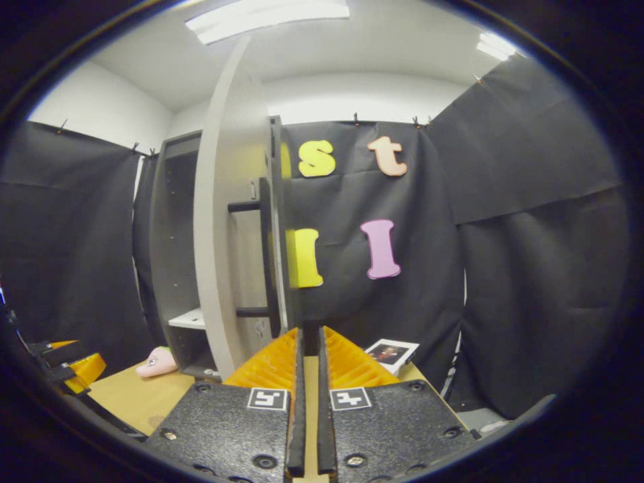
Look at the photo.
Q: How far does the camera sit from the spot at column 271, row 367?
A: 86 mm.
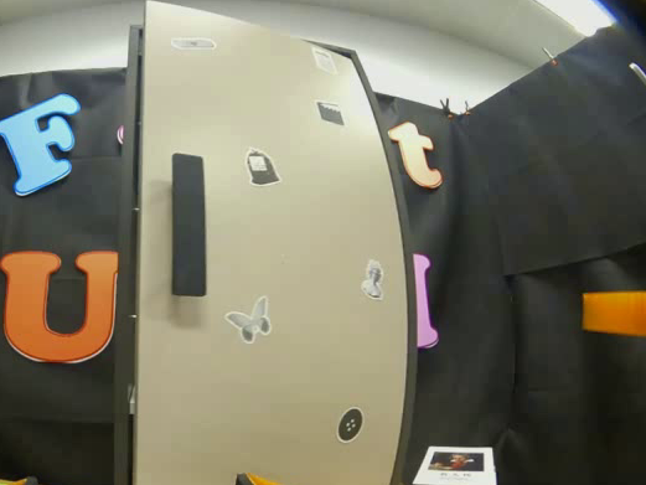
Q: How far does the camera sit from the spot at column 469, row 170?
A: 1227 mm.
